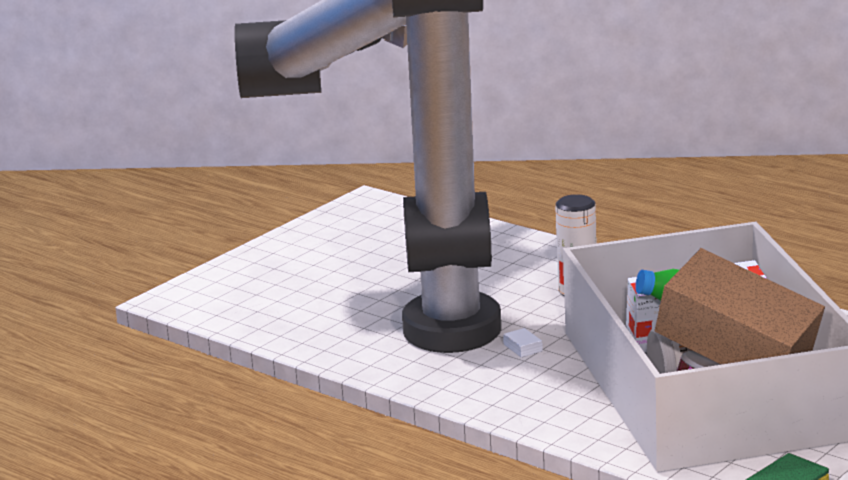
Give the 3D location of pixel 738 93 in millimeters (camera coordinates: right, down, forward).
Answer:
(800, -373, 5350)

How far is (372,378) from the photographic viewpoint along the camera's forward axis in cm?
264.6

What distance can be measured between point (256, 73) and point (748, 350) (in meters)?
0.753

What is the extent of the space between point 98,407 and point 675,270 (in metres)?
2.035

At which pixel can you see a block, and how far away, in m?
(522, 342), 2.680 m

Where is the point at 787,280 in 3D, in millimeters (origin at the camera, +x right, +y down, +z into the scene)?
(453, 50, 2621)

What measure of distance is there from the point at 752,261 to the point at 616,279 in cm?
17.8

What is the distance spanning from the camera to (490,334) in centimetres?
271.1

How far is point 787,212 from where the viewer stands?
16.597 feet

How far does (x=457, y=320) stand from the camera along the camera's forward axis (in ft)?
8.881

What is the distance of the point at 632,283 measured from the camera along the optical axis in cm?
261.2

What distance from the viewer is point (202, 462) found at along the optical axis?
160.62 inches

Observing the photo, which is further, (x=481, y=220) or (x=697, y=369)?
(x=481, y=220)

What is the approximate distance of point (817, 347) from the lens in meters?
2.548

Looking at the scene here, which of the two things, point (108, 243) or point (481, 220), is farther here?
point (108, 243)

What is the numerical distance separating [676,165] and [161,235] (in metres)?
1.322

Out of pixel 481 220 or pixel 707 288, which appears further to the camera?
pixel 481 220

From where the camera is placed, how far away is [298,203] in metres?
5.282
